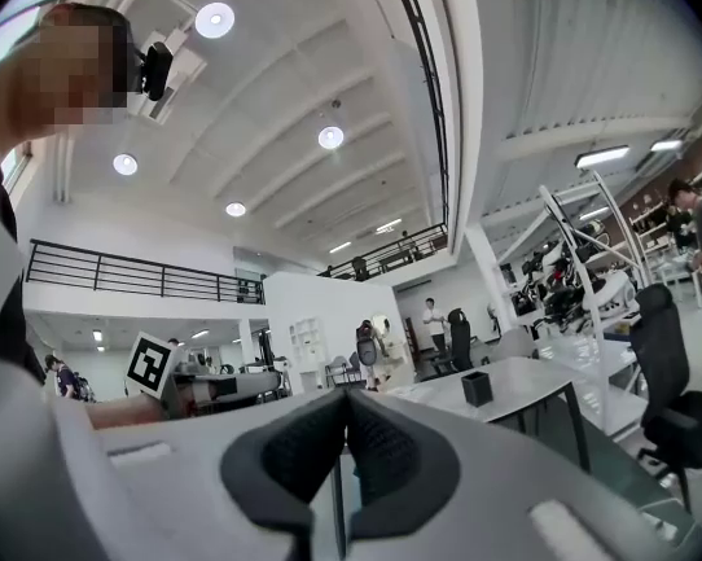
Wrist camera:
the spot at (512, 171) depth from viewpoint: 216 cm.
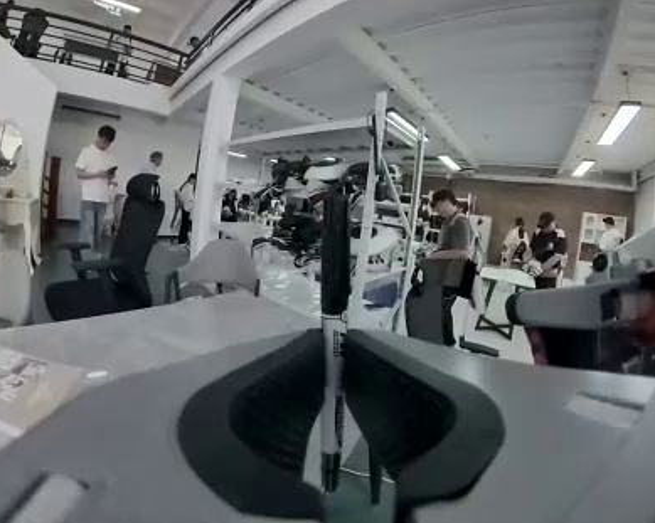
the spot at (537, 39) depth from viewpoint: 116 cm.
